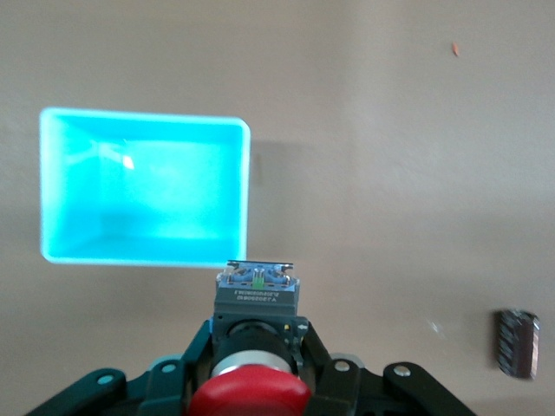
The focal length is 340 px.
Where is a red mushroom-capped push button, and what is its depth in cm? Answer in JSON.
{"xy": [251, 392], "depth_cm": 9.2}
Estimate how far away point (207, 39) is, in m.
0.302
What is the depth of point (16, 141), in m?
0.296
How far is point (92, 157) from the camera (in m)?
0.292
